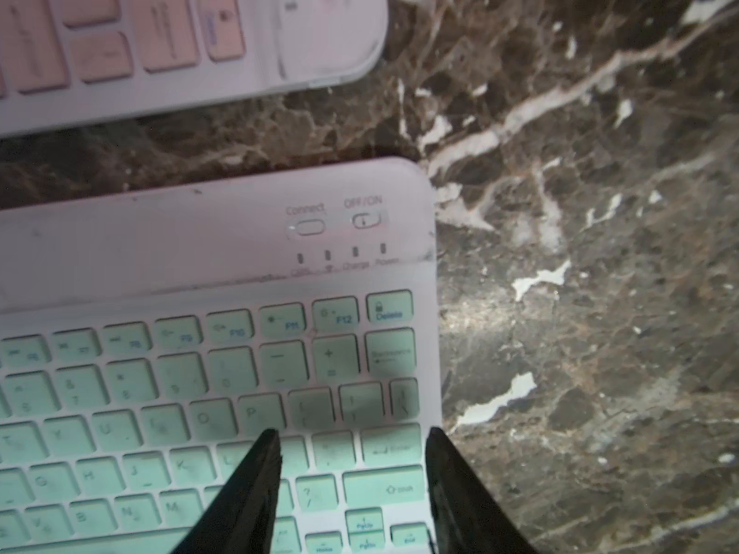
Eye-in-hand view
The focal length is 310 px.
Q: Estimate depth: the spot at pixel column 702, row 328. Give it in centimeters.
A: Its depth is about 11.5 centimeters.
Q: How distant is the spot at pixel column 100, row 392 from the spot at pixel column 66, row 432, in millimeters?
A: I get 21 millimeters.
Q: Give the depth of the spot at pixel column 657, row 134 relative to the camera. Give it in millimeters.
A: That's 96 millimeters.
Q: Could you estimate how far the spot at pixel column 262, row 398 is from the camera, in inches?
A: 4.3 inches from the camera.
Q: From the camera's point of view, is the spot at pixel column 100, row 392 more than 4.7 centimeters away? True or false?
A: true
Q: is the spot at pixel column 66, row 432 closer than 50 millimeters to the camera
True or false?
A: false
